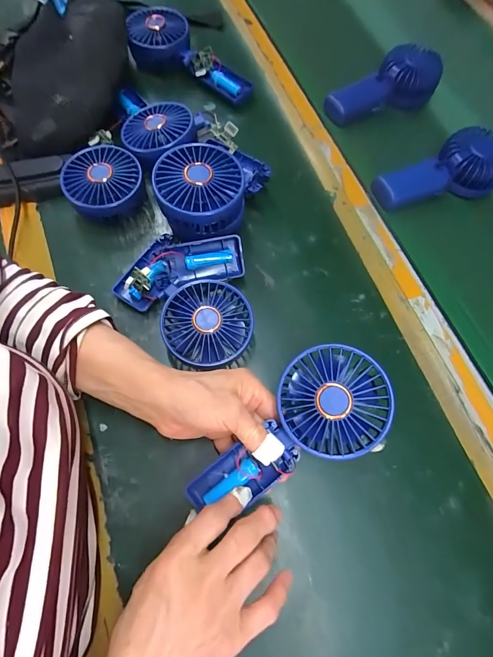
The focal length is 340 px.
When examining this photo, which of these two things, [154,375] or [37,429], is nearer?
[37,429]

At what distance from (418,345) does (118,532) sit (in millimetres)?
340

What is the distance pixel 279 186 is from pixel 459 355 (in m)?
0.30

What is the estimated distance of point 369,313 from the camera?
376 millimetres

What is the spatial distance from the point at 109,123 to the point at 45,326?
0.29 metres

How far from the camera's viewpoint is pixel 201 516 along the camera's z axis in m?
0.24

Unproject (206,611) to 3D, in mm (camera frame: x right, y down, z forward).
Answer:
(-25, 177, 212)

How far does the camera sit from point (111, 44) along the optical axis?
1.408ft

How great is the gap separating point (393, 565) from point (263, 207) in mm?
400

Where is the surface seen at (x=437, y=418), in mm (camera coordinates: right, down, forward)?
(191, 91, 339)

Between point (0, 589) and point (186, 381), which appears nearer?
point (0, 589)

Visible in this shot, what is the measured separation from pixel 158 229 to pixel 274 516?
328mm

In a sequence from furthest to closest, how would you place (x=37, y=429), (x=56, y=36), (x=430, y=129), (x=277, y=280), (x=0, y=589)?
(x=430, y=129) > (x=56, y=36) > (x=277, y=280) > (x=37, y=429) > (x=0, y=589)

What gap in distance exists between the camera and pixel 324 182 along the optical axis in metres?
0.43

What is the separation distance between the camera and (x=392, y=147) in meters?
0.58

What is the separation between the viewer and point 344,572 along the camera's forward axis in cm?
29.0

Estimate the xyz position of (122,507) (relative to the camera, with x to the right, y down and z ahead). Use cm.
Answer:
(-11.1, 16.0, 30.3)

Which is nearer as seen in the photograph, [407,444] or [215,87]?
[407,444]

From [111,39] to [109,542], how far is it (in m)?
0.57

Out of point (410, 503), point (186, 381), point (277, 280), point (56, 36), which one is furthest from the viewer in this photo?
point (56, 36)

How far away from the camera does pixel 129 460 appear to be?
31.8cm

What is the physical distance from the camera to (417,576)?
29.3cm

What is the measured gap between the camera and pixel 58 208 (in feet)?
1.35
